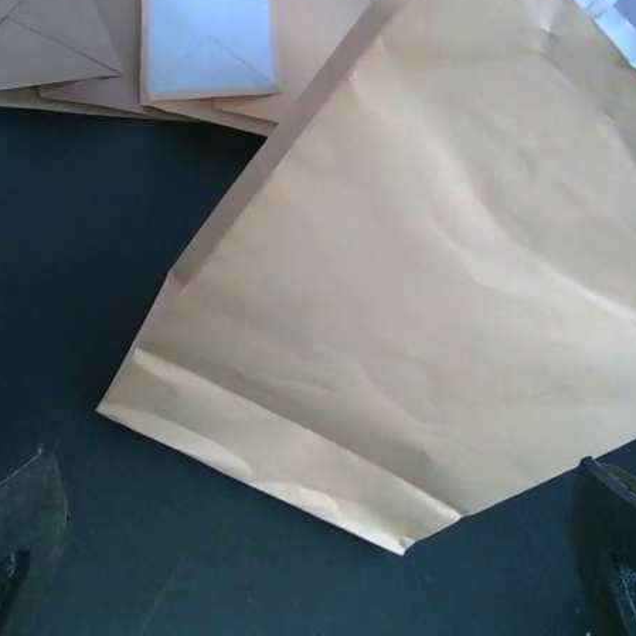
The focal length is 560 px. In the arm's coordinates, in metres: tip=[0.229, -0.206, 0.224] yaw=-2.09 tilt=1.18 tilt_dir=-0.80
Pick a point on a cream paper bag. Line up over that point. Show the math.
Cream paper bag: pixel (485, 267)
Spot straight below the gripper: (39, 622)
Offset right in the image ≈ 0.080 m
Offset up in the image ≈ 0.098 m
Image right, in the arm's axes = (cos(yaw), sin(yaw)) = (cos(-2.09), sin(-2.09)) = (-0.496, -0.868)
Image up, in the arm's axes = (-sin(yaw), cos(yaw)) = (0.868, -0.496)
Move = offset right × image right + offset up × image up = 0.080 × (-0.496, -0.868) + 0.098 × (0.868, -0.496) = (0.045, -0.118) m
Target = tip + move = (0.229, -0.206) + (0.045, -0.118) = (0.274, -0.324) m
Distance to move = √(0.045² + (-0.118)²) = 0.126 m
Lined up to begin with (within 0.02 m)? 0.126 ≥ 0.02, so no
